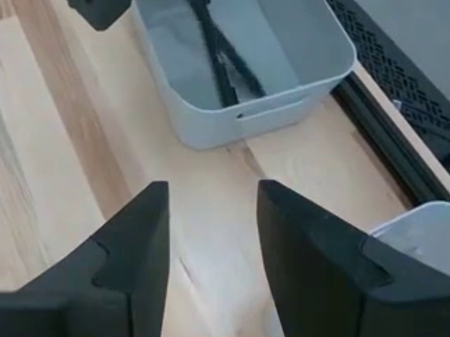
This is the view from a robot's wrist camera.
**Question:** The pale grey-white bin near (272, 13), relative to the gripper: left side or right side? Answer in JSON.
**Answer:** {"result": "right"}

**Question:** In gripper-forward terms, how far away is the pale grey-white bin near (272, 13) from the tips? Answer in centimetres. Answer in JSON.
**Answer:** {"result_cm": 34.1}

